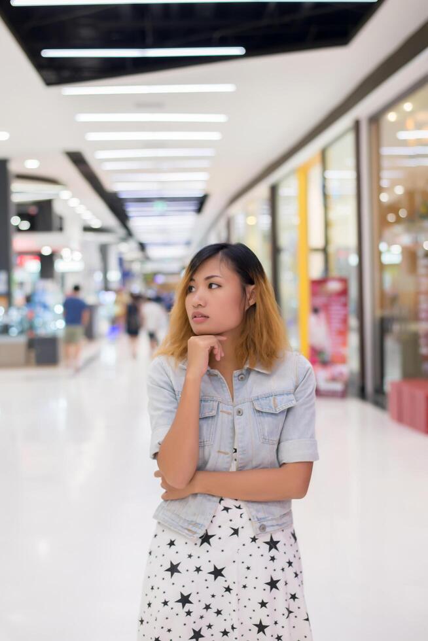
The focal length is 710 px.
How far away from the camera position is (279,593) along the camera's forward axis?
1579mm

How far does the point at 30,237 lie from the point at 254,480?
17.0 meters

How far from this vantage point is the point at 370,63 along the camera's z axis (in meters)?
7.68

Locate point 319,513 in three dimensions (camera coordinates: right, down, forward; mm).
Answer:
(631, 1151, 4246)

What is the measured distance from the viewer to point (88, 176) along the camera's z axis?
14.9 metres

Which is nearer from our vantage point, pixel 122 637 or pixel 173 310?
pixel 173 310

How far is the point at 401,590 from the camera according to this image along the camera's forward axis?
3131 mm

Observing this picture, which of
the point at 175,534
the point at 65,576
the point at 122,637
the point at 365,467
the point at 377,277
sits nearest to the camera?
the point at 175,534

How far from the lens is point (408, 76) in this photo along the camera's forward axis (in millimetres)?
7184

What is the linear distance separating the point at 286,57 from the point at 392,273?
109 inches

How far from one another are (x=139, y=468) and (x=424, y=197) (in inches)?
164

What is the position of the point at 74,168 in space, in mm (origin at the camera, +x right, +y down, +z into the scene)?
(-2750, -3009, 14062)

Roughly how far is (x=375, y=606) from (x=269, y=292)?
1891 mm

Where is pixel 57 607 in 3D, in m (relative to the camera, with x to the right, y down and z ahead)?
(-0.66, 1.22, 3.02)

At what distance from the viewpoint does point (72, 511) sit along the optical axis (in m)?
4.43

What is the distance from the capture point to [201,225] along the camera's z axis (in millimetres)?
26438

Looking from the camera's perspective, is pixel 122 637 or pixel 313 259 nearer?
pixel 122 637

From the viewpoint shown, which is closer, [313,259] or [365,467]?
[365,467]

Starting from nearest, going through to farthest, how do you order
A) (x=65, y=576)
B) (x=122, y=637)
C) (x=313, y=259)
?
(x=122, y=637), (x=65, y=576), (x=313, y=259)

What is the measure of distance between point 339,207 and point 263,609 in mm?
9536

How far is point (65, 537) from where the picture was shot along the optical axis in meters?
3.90

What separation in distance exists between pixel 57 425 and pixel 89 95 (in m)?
3.98

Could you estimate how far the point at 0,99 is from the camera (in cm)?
898
